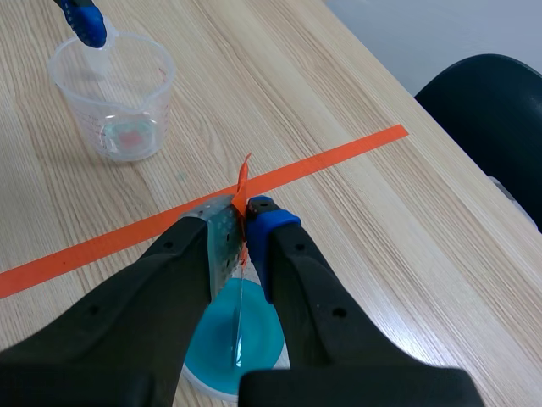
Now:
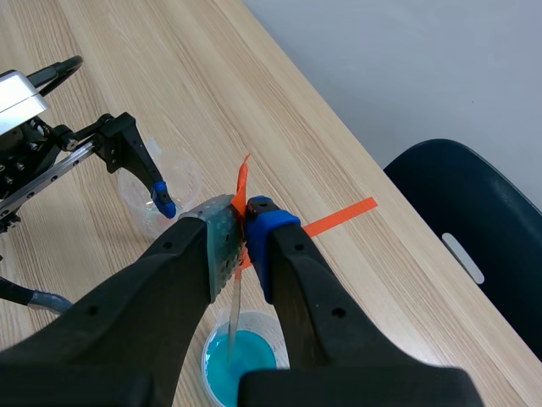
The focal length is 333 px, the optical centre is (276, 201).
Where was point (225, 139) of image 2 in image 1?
[214, 51]
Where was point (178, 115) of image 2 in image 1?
[153, 22]
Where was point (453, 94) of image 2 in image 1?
[483, 31]
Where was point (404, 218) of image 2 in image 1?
[442, 150]
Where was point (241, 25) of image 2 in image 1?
out of view
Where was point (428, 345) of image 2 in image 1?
[485, 303]
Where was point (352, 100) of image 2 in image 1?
[365, 43]
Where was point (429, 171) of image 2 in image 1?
[471, 96]
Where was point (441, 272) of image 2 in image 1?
[493, 215]
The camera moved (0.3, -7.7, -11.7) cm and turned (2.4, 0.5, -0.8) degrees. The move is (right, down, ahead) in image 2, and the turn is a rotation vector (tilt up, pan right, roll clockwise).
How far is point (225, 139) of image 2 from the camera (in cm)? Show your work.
In image 1: (214, 51)
Lens distortion: small
With the camera's turn undone = (214, 51) rotated by (-2.4, -0.5, 0.8) degrees = (214, 66)
Disparity in y = 66 − 139 = -73 px
Pixels from centre = 66 − 201 = -135 px
Depth = (focal length × move down − pixels from centre × move ahead) / disparity = (333 × (-7.7) − (-135) × (-11.7)) / (-73) = (-2564.1 − 1579.5) / (-73) = -4143.6 / (-73) = 56.8 cm
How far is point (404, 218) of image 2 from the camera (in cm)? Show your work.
In image 1: (442, 150)
Lens distortion: small
With the camera's turn undone = (442, 150) rotated by (-2.4, -0.5, 0.8) degrees = (438, 167)
Disparity in y = 167 − 218 = -51 px
Pixels from centre = 167 − 201 = -34 px
Depth = (focal length × move down − pixels from centre × move ahead) / disparity = (333 × (-7.7) − (-34) × (-11.7)) / (-51) = (-2564.1 − 397.8) / (-51) = -2961.9 / (-51) = 58.1 cm
